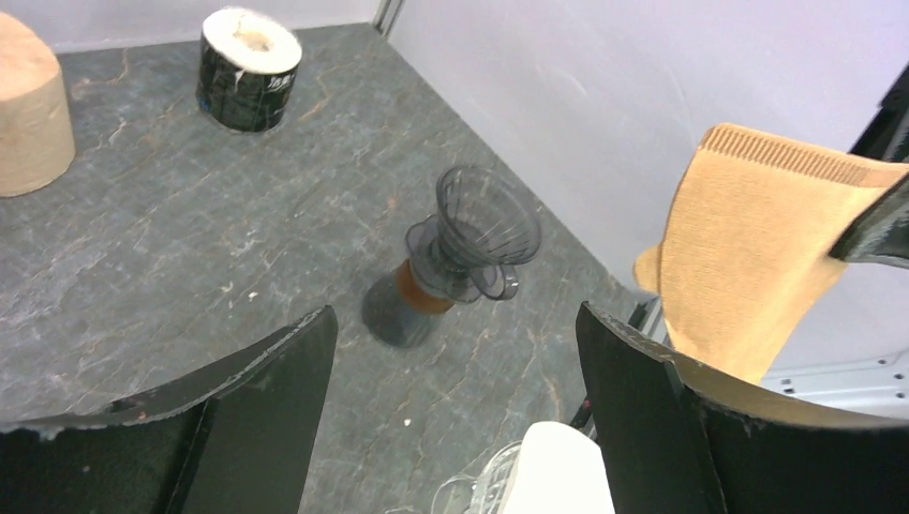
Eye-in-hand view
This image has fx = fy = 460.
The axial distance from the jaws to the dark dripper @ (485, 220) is 0.22 meters.
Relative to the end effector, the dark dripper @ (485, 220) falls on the right.
